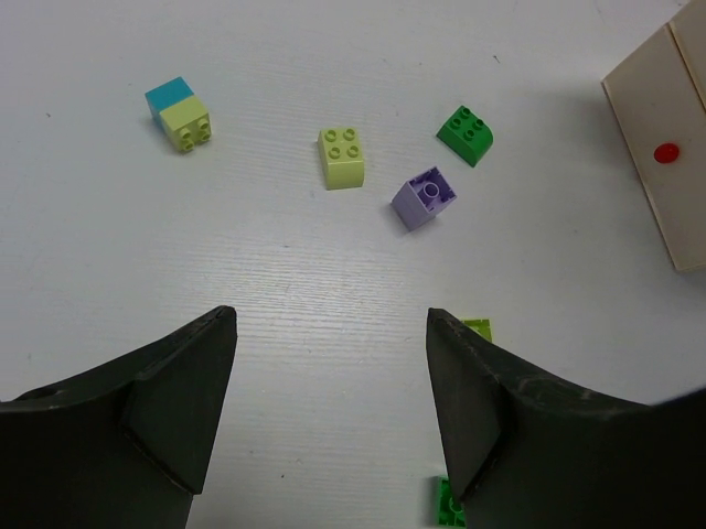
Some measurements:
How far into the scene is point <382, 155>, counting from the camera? 39.1 cm.
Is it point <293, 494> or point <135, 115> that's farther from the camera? Point <135, 115>.
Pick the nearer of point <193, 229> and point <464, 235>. Point <193, 229>.
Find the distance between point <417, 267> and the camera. 37.0 cm.
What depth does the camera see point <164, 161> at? 34.7 cm.
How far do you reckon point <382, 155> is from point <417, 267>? 10.7 cm.
